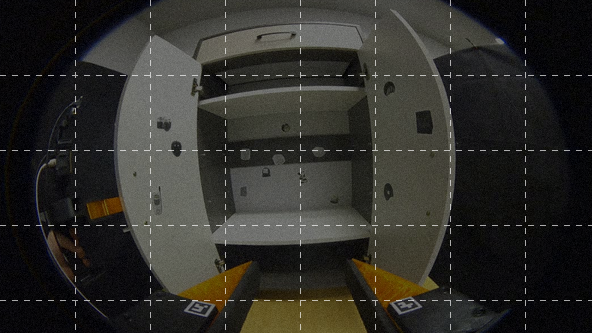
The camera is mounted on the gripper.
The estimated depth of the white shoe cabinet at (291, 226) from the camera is 563 mm.
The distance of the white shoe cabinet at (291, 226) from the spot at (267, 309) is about 383 mm.
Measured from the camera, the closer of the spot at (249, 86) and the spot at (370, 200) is the spot at (370, 200).
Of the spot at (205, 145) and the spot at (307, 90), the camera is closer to the spot at (307, 90).
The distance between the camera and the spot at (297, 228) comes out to 543 mm.
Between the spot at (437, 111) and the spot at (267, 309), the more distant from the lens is the spot at (267, 309).
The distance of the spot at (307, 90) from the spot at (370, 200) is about 422 mm.
